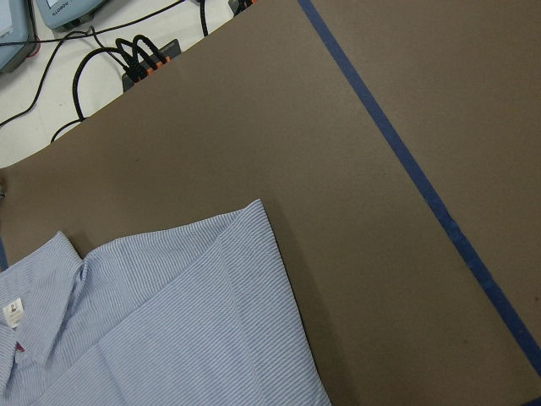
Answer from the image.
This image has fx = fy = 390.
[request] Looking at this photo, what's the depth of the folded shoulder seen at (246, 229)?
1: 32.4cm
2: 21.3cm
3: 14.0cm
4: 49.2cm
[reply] 1
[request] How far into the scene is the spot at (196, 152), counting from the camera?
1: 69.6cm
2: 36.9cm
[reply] 2
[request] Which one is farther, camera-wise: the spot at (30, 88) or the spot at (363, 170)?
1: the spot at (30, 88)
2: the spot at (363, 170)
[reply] 1
